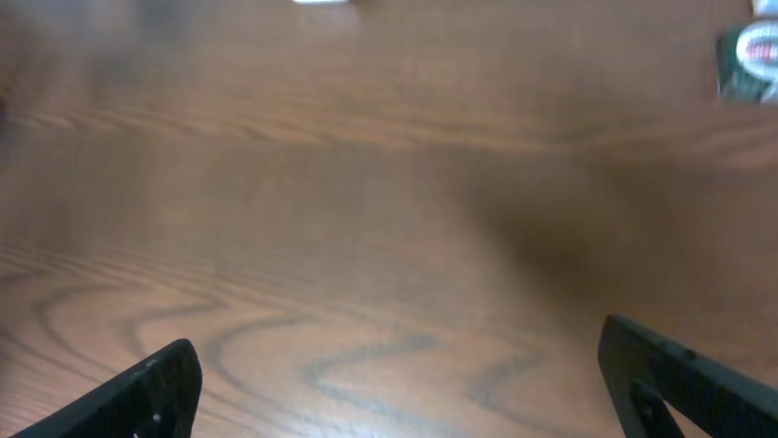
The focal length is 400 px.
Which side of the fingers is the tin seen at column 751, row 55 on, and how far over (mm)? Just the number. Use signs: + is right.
316
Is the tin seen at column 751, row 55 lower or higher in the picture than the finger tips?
higher
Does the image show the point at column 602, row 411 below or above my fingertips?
below
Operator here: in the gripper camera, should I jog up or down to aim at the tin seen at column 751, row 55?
up
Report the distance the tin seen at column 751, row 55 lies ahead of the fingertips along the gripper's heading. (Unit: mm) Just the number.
299
